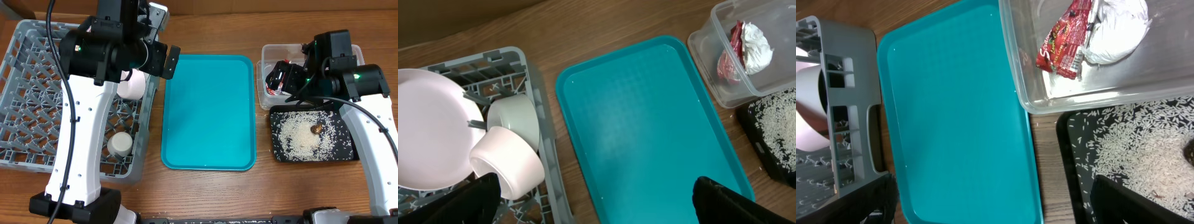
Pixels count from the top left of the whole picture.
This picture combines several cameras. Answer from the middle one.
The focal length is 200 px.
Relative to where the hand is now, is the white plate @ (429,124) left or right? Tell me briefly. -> Left, I think.
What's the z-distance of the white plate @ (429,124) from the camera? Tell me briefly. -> Its depth is about 32.2 centimetres.
